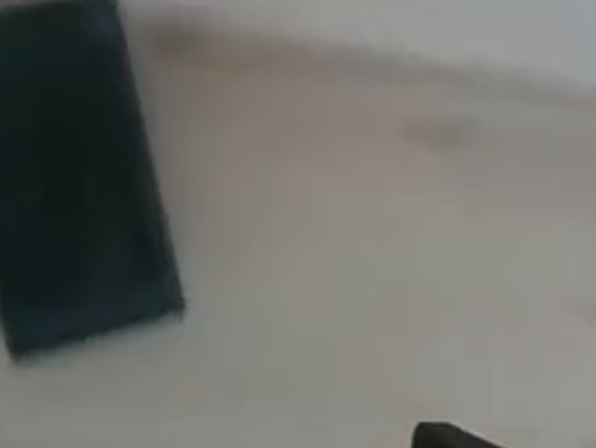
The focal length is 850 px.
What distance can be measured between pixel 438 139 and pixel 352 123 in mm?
19

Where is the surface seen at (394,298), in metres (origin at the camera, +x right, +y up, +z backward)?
(0.019, -0.016, -0.185)

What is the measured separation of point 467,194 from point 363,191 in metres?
0.023

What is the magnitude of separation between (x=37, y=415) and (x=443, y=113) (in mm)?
102

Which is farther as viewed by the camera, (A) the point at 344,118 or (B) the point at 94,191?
(A) the point at 344,118

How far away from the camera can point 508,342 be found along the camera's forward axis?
7.76 inches

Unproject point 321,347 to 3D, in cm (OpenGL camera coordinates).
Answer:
(0.4, -2.6, -18.2)

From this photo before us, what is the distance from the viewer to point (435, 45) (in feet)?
0.573

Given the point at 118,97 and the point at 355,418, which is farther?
the point at 355,418

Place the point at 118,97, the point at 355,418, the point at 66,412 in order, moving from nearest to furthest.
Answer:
the point at 118,97
the point at 66,412
the point at 355,418

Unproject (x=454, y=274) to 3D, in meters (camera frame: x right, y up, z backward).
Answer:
(0.032, -0.011, -0.189)

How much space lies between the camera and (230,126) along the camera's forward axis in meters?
0.165

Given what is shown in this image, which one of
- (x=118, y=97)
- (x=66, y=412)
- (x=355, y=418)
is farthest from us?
(x=355, y=418)

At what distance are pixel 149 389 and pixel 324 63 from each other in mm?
73

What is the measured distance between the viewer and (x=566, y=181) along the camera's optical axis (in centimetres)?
19.2

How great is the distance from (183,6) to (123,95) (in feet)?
0.076

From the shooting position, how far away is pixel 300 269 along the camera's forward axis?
6.95 inches

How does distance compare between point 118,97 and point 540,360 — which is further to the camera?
point 540,360

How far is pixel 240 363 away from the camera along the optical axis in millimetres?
177

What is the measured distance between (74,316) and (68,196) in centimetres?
2.2

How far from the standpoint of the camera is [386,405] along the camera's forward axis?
19.1cm

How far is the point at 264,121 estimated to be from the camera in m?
0.167

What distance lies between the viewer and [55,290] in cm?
14.5
